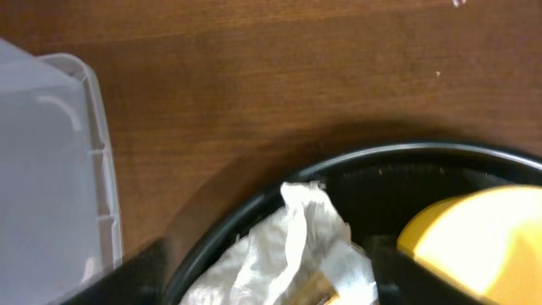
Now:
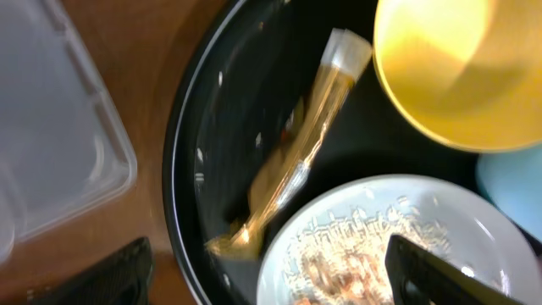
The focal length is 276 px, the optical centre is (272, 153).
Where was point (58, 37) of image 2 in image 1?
[91, 151]
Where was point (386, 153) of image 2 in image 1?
out of view
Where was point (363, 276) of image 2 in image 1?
out of view
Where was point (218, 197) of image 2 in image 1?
out of view
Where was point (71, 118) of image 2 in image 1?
[71, 230]
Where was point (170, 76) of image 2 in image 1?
[187, 219]
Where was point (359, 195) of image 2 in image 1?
out of view
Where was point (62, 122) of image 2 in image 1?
[60, 231]
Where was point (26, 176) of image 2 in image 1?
out of view
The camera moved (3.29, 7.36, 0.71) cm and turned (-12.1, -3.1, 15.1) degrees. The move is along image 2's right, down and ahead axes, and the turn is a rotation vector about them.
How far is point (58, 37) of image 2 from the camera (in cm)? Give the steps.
Match in image 1: (91, 151)
Lens distortion: small
With the camera's turn undone = (91, 151) rotated by (12.1, 3.1, -15.1) degrees = (109, 138)
Shift in y = 138 − 37 = 101 px
Pixels from centre = 138 − 153 = -15 px
Depth = (focal length × move down − pixels from centre × move ahead) ÷ shift = (276 × 7.36 − (-15) × 0.71) ÷ 101 = (2031.36 − (-10.65)) ÷ 101 = 2042.01 ÷ 101 = 20.2 cm
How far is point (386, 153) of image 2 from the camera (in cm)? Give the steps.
Match in image 1: out of view, so can't triangulate
Estimated depth ≈ 19.1 cm
